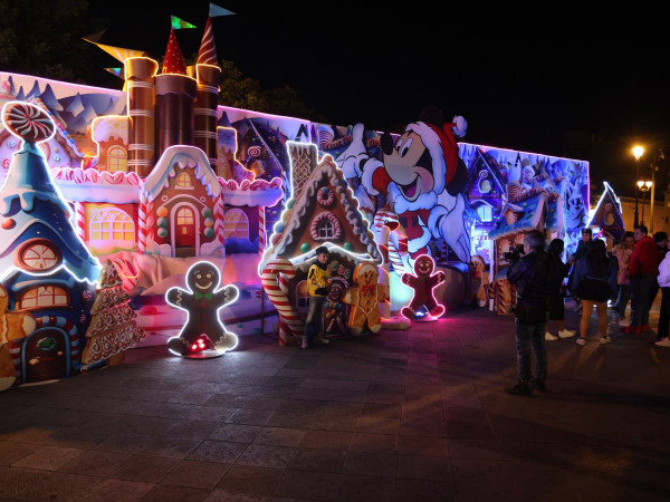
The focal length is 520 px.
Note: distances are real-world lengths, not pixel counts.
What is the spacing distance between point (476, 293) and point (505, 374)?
6.49 metres

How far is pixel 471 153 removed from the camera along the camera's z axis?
49.3ft

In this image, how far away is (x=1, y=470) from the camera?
4107 millimetres

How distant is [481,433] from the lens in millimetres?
4914

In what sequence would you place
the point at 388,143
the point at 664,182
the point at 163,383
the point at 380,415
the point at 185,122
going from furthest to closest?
the point at 664,182 → the point at 388,143 → the point at 185,122 → the point at 163,383 → the point at 380,415

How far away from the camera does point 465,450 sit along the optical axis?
454 cm

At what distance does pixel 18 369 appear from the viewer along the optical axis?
6.23 m

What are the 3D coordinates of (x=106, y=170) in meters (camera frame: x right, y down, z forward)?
(-3.97, -1.41, 8.99)

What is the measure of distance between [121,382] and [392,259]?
20.4 feet

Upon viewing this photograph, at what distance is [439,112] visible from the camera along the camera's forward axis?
13.1 meters

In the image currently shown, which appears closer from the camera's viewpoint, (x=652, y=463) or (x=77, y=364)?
(x=652, y=463)

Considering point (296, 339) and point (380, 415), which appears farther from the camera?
point (296, 339)

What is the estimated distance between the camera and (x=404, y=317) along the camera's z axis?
1080 cm

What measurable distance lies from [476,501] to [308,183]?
632 cm

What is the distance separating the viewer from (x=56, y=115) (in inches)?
335

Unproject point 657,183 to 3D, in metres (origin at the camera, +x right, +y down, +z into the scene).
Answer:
(18.72, -3.93, 30.82)

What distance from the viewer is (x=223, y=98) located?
1759 centimetres

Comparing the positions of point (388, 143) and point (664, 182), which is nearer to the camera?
point (388, 143)

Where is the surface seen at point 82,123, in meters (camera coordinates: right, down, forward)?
(-4.31, -2.18, 8.81)

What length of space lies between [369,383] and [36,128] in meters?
5.45

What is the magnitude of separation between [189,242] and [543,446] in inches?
255

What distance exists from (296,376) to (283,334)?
1.87m

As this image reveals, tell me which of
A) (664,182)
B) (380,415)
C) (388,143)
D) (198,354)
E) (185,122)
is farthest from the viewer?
(664,182)
